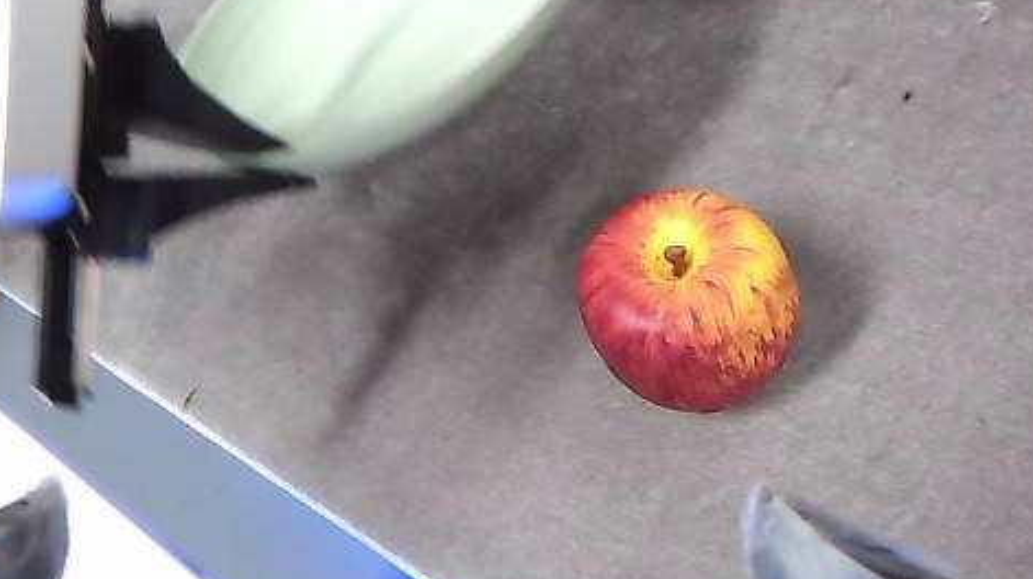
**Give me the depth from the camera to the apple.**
0.309 meters.

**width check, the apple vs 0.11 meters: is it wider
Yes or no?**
No.

